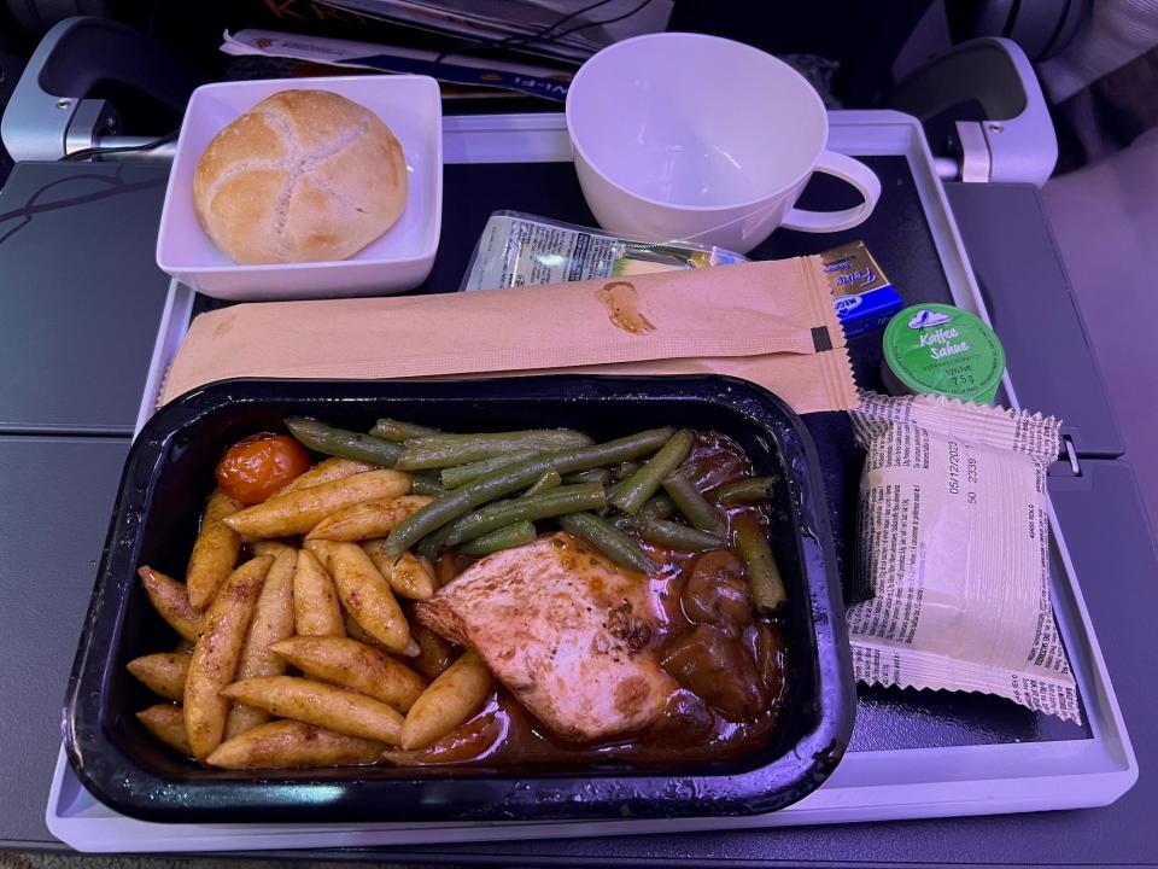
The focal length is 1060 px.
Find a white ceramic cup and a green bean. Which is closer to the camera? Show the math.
White ceramic cup: at (702, 144), depth ≈ 37.3 cm
Green bean: at (518, 482), depth ≈ 28.5 cm
Comparison: 28.5 < 37.3
Closer to the camera: green bean
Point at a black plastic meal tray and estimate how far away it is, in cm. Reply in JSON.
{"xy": [451, 792], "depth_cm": 24.1}
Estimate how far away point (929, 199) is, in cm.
37.4
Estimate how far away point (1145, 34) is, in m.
0.444
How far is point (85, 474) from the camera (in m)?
0.327
